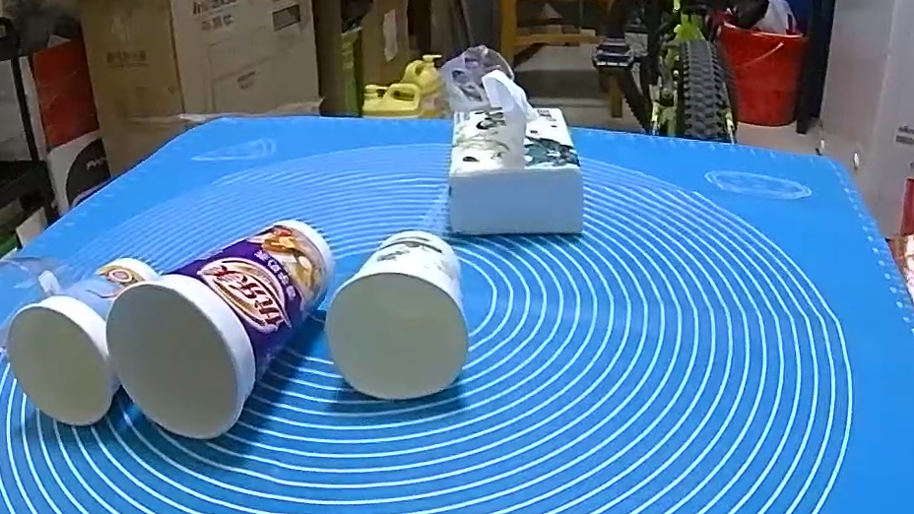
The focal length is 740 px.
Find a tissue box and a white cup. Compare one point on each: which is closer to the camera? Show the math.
Tissue box: pixel (493, 196), depth ~ 48.4 cm
White cup: pixel (395, 325), depth ~ 34.0 cm
Comparison: 34.0 < 48.4
Closer: white cup
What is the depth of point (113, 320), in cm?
31.3
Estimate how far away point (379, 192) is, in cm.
57.4
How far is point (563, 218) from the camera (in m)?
0.497
